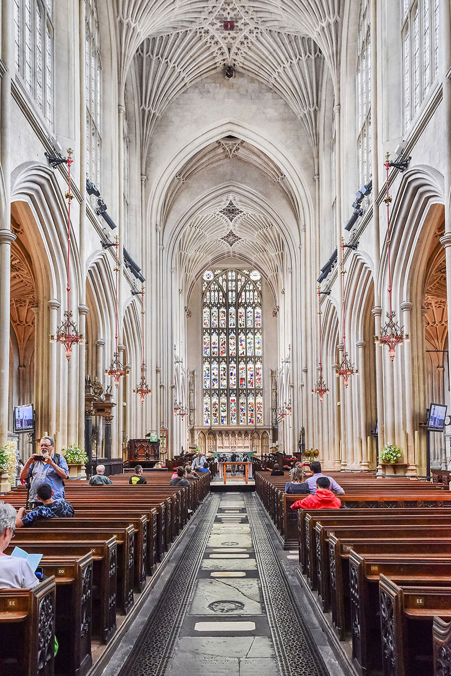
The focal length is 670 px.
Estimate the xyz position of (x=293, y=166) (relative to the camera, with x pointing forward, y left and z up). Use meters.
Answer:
(28.80, -2.92, 7.39)

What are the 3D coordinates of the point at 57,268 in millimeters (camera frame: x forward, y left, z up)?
(15125, 3792, 1574)

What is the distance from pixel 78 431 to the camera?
1552 centimetres

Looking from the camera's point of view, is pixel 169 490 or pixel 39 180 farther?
pixel 39 180

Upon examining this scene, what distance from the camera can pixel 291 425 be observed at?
123 feet

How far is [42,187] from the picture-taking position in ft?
44.7

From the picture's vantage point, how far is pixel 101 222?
1925 cm

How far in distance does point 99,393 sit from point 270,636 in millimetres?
13002

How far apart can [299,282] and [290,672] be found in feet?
96.9

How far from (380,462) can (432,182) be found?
6.40 meters

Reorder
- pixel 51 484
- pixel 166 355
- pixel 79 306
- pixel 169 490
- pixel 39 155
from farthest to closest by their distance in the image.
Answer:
pixel 166 355 > pixel 79 306 > pixel 39 155 > pixel 169 490 > pixel 51 484

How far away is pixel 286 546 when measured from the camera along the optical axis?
30.0 ft

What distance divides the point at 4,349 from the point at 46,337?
417 centimetres

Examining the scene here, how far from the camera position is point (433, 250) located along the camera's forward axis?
16.9m

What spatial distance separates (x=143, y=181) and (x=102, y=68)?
737cm

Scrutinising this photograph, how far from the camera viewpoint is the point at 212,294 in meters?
51.5

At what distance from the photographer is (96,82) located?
2028 centimetres

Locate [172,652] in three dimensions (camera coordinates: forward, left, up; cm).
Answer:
(461, 36, -216)

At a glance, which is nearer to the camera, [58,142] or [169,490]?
[169,490]

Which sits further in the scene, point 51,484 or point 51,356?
point 51,356

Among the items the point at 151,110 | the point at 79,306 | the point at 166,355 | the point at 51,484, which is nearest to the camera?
the point at 51,484

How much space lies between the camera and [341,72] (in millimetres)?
21734

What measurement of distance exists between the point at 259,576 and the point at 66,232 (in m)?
10.1
